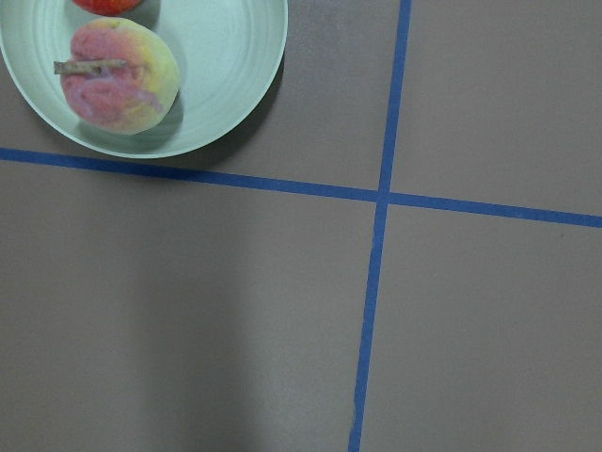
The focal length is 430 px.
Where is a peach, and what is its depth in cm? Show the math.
Location: (119, 77)
Edge pixels: (89, 123), (148, 29)
Size in the image = √((148 - 89)² + (123 - 29)²) = 111 px
Physical size ≈ 7.9 cm
Distance from the camera = focal length × physical size / size in the image = 430 × 7.9 / 111 = 30.6 cm
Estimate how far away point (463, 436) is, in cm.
39.6
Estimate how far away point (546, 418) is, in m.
0.400
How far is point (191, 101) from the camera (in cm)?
36.7
